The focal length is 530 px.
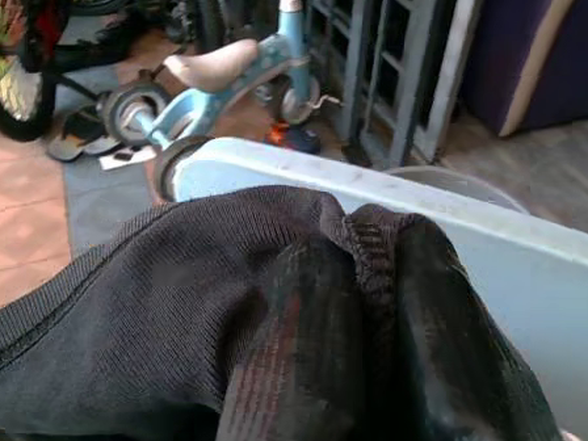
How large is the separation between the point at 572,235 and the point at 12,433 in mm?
267

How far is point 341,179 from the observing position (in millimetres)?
312

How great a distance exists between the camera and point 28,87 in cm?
131.6

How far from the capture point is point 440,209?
291mm

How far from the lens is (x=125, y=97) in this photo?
1.245 m

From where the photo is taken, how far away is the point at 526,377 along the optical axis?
6.1 cm

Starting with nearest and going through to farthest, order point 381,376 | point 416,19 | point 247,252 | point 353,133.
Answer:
point 381,376 → point 247,252 → point 416,19 → point 353,133

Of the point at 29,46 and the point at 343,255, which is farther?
the point at 29,46

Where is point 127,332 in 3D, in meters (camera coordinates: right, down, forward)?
(-0.032, 0.022, 0.104)

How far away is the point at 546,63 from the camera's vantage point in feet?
3.871

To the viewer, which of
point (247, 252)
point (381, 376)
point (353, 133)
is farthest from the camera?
point (353, 133)

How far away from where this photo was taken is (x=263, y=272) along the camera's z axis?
0.099 m

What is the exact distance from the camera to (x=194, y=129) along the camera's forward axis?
117.3 centimetres

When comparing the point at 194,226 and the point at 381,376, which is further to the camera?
the point at 194,226

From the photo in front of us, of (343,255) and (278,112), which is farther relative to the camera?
(278,112)

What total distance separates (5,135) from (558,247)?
1253mm

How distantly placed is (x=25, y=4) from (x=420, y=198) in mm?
1291

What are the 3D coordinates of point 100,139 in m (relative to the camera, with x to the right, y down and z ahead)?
(-0.466, -0.196, 1.313)

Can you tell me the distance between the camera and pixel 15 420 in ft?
0.394

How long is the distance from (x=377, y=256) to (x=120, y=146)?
1318 mm

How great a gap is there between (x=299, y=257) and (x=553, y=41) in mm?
1265

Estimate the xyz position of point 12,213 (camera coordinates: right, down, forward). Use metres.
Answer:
(-0.601, -0.016, 1.172)

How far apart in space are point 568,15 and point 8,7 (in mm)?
1247
